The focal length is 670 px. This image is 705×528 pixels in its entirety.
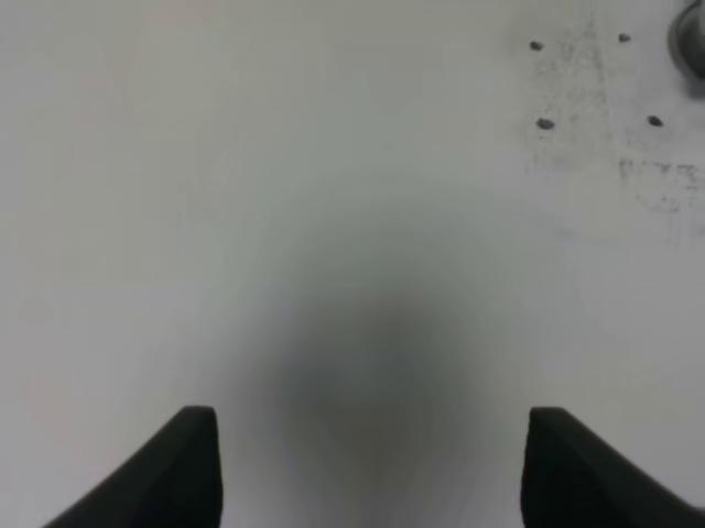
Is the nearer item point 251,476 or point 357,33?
point 251,476

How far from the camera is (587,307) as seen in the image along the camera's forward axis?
364 mm

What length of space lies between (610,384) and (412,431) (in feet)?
0.35

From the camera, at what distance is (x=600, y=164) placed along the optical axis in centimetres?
40.4

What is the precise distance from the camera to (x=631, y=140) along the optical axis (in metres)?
0.41

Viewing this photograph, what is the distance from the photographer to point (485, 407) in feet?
1.11

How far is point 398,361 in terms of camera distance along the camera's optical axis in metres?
0.35

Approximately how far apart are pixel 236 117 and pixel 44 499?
232 millimetres

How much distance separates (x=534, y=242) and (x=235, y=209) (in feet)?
0.56

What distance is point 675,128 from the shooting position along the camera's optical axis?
41.7cm

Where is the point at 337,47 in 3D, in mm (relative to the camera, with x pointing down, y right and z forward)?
(-138, -9, 434)

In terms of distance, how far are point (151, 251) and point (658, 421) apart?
0.28m

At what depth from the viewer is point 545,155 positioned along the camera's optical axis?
1.328ft

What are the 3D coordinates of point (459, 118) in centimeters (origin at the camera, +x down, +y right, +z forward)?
(-8.9, 6.7, 41.4)

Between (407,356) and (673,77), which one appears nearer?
(407,356)

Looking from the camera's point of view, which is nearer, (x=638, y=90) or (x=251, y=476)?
(x=251, y=476)

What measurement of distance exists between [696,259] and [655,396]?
88 millimetres

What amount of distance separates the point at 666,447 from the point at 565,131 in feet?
0.62

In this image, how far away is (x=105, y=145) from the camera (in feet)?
1.30

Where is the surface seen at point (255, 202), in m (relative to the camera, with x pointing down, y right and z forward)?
(-0.034, -0.055, 0.384)

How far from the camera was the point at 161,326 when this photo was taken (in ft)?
1.15
